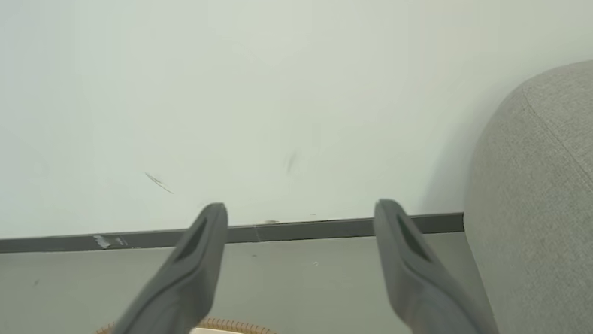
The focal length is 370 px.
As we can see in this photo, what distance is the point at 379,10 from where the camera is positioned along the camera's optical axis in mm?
465

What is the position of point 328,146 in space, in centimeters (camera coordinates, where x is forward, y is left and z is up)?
(59.8, -5.1, 3.2)

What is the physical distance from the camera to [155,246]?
2.598 ft

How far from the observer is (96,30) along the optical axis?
1.684ft

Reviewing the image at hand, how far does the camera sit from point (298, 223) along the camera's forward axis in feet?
2.34

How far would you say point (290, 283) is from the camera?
2.171 ft

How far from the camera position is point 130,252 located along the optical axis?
79.8cm

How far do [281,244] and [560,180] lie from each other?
0.52 m

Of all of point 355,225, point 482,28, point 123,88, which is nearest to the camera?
point 482,28

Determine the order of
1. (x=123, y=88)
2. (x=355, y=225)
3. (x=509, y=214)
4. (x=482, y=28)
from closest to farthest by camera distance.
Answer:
(x=509, y=214) → (x=482, y=28) → (x=123, y=88) → (x=355, y=225)

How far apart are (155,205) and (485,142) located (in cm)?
57.8

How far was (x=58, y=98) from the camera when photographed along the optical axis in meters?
0.59

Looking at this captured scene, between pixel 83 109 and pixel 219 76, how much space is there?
0.24m

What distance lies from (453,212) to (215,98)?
0.45 meters

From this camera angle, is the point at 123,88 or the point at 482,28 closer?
the point at 482,28

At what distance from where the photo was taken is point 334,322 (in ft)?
1.93

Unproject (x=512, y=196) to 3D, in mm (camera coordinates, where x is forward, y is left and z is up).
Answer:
(374, -212, -29)

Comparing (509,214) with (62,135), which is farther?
(62,135)

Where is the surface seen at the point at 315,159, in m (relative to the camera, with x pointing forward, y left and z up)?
(0.616, -0.031, 0.012)

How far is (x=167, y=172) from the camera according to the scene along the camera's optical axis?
665 mm

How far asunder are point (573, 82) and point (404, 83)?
19.2 centimetres

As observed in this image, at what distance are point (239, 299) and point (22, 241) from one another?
1.915 ft
